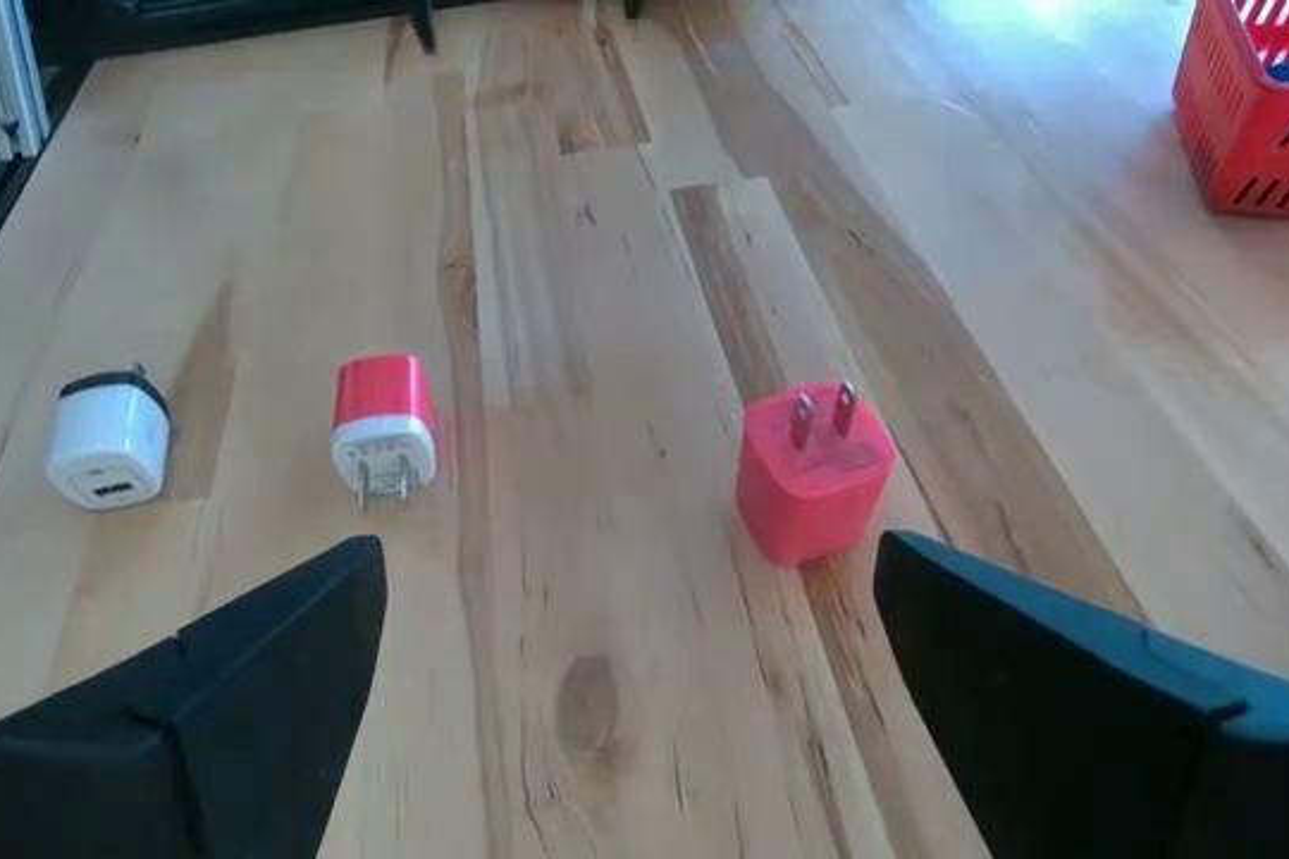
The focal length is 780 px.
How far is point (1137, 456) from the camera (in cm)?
23.9
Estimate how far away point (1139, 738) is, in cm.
6.4
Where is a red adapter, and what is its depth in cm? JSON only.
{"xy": [815, 449], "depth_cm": 20.4}
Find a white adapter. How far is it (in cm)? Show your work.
Location: (106, 466)
Endpoints: (107, 373), (107, 509)
Size in pixels = 509 - 373 = 136 px
Actual size ≈ 4.5 cm
Distance = focal length * actual size / size in pixels = 780 * 4.5 / 136 = 25.8 cm
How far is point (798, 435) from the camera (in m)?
0.205
